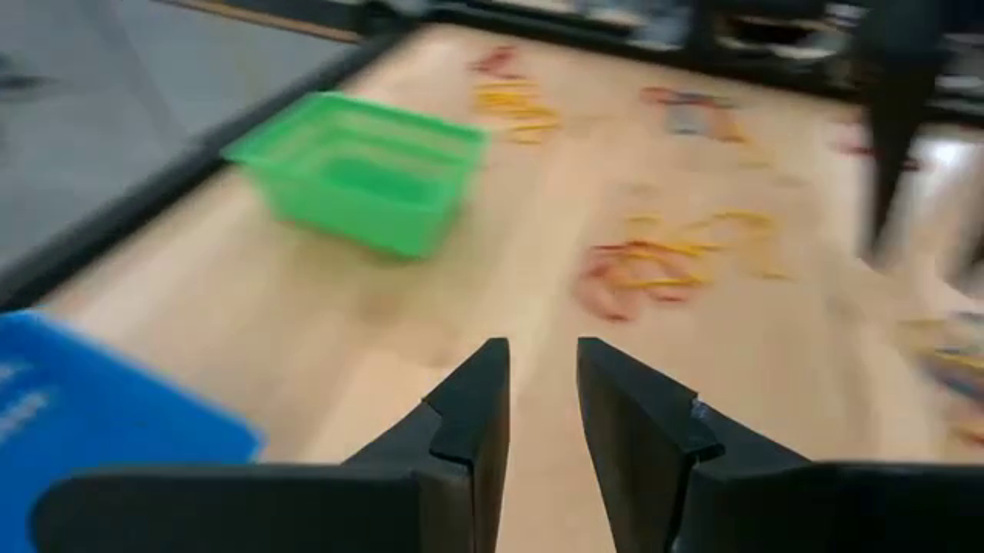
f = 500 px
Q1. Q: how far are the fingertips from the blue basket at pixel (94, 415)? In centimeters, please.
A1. 26.6 cm

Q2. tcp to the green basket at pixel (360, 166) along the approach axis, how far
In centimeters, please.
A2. 33.7 cm

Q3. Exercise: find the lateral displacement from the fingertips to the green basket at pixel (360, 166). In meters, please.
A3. left by 0.127 m

